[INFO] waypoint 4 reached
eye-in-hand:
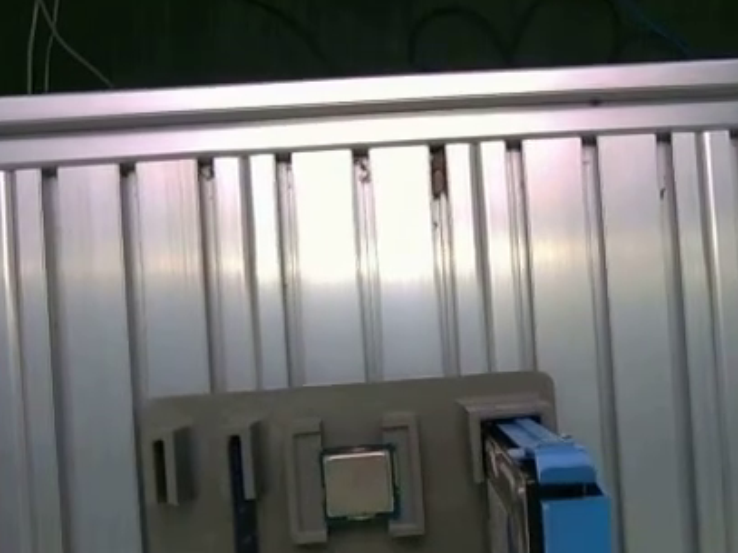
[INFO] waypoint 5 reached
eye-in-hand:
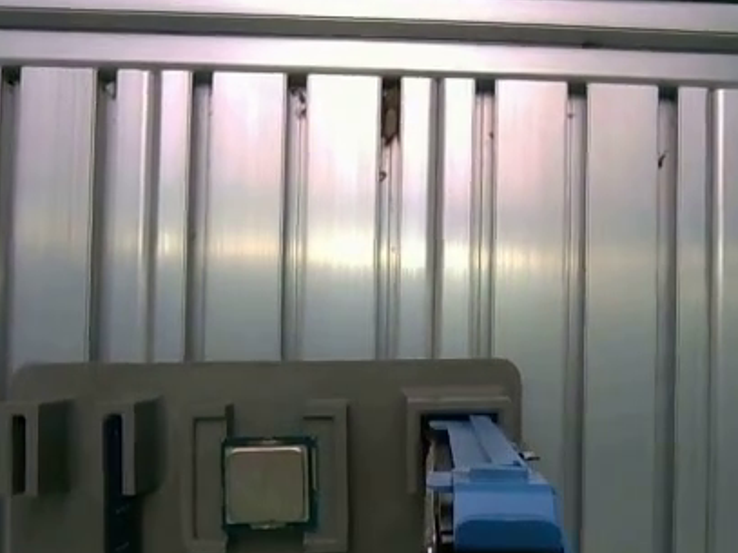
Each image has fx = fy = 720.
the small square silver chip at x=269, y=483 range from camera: 28.0 centimeters
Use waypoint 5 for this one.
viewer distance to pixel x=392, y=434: 29.0 centimeters
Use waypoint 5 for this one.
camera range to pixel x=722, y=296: 29.8 centimeters
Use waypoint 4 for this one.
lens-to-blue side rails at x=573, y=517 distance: 20.2 centimeters
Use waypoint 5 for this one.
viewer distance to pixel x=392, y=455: 28.9 centimeters
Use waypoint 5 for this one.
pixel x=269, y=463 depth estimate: 28.0 centimeters
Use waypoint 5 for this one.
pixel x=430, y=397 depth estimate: 26.8 centimeters
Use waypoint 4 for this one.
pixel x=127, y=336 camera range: 38.1 centimeters
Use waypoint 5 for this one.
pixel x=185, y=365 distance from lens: 29.8 centimeters
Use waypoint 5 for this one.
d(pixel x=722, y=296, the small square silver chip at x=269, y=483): 20.6 centimeters
